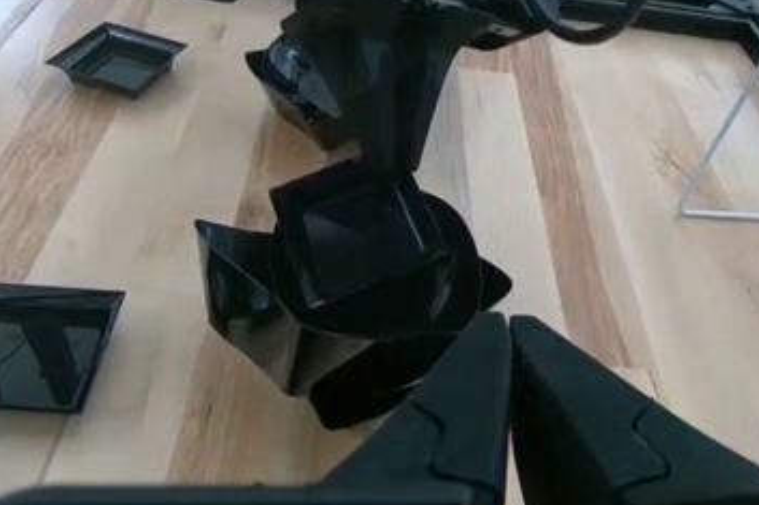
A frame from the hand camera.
EE vertical move in image to aim at the small square plate @ (18, 357): Down.
sideways move to the small square plate @ (18, 357): Left by 189 millimetres.
the small square plate @ (18, 357) along-axis offset from fingertips: 154 millimetres.
